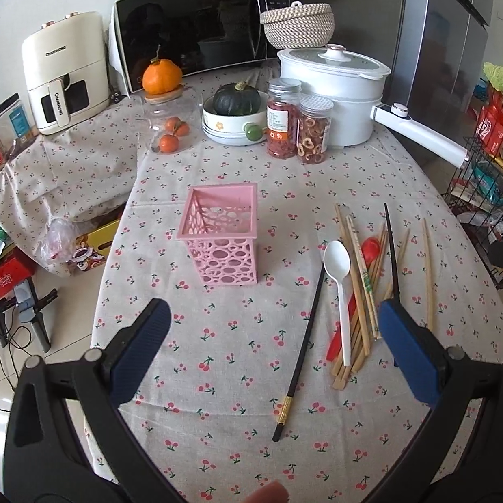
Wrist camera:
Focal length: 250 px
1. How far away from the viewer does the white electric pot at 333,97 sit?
That's 0.391 m.
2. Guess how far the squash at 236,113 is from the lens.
It's roughly 0.450 m from the lens.
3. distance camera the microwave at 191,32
It's about 0.425 m away.
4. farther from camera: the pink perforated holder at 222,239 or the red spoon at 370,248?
Farther: the red spoon
